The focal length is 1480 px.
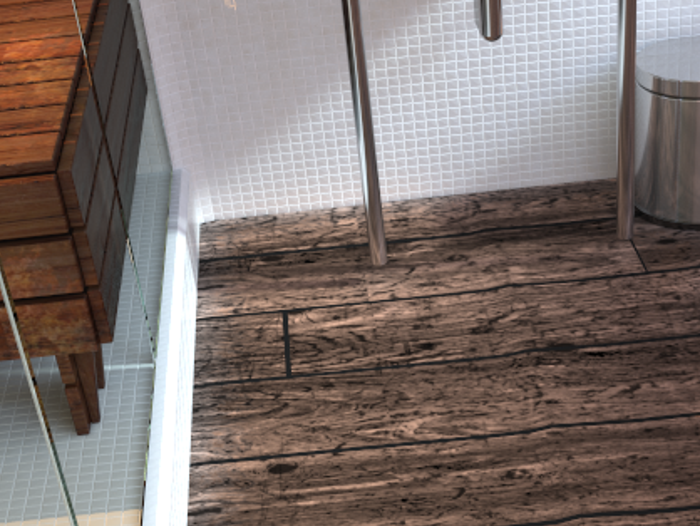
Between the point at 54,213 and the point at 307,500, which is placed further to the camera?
the point at 307,500

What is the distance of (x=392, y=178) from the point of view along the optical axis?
9.07 feet

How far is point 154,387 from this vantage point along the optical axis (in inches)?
80.7

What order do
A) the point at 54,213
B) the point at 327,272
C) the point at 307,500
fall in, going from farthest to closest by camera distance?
the point at 327,272 > the point at 307,500 > the point at 54,213

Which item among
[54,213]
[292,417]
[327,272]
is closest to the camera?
[54,213]

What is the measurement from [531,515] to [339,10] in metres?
1.03

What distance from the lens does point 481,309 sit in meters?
2.41

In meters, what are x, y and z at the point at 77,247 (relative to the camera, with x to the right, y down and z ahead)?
(-0.29, -0.02, 1.58)

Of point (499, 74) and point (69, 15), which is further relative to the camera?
point (499, 74)

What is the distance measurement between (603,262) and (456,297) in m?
0.27

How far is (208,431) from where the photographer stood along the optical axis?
2.17m

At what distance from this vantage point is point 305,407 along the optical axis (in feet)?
7.22

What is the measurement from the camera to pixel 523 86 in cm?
268

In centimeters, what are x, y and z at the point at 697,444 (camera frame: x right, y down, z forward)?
(48, 25, 204)

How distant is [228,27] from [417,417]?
826mm

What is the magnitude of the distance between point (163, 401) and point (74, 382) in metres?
0.57

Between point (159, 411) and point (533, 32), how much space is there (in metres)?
1.05

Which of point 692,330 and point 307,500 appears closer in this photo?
point 307,500

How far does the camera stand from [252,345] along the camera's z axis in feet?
7.78

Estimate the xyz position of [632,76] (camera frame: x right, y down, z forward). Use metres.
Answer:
(0.44, -0.29, 2.33)

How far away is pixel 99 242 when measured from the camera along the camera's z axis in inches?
68.2

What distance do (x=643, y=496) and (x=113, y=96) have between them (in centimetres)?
89

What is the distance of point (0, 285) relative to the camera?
47.1 inches
